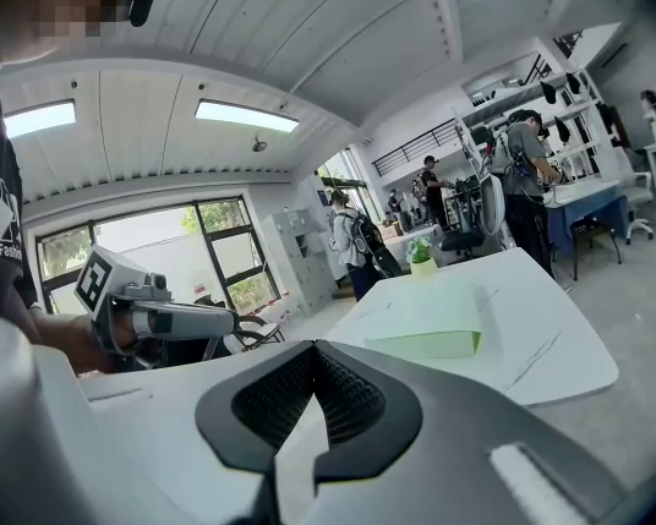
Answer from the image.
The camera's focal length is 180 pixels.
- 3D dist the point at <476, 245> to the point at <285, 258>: 2.86 m.
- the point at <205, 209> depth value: 2.82 m.
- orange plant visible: No.
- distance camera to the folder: 0.38 m.
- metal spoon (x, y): No metal spoon visible.
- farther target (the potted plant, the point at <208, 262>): The point at <208, 262>.
